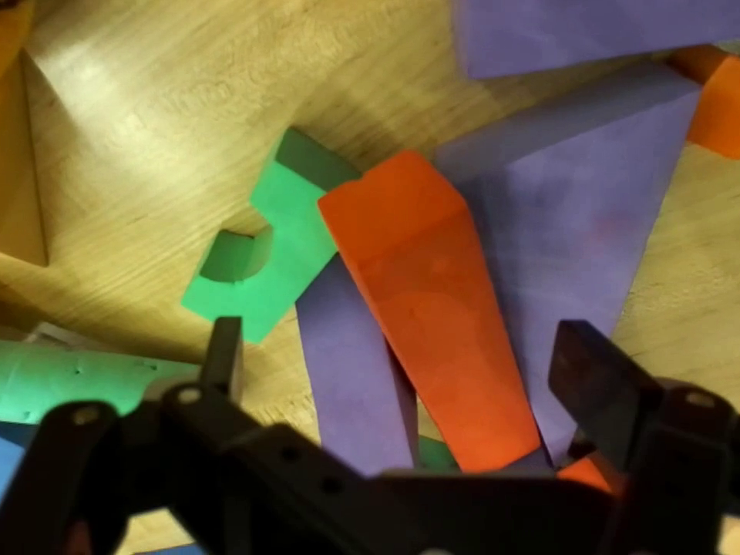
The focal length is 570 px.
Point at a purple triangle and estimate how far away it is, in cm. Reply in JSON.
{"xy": [560, 174], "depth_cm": 17.0}
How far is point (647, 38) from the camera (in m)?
0.149
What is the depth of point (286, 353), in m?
0.279
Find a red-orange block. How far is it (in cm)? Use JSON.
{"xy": [396, 214], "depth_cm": 16.0}
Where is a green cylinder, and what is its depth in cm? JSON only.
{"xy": [2, 380], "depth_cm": 25.2}
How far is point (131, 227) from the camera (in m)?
0.250
